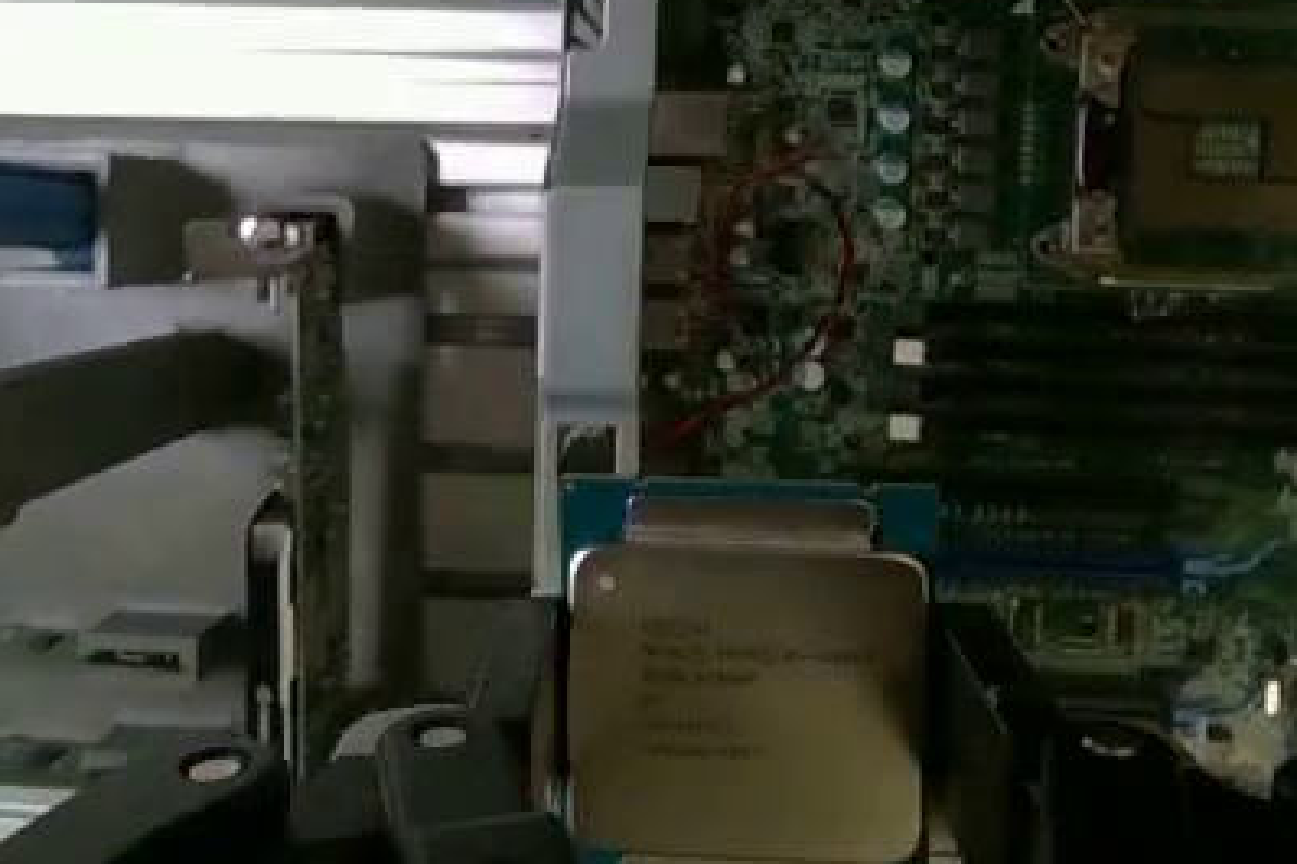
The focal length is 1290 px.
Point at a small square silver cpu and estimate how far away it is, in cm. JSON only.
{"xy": [747, 686], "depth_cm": 13.5}
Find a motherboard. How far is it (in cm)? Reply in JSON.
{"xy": [1187, 197], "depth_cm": 35.6}
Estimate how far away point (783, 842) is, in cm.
13.4
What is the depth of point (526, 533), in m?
0.389
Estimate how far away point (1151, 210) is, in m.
0.357
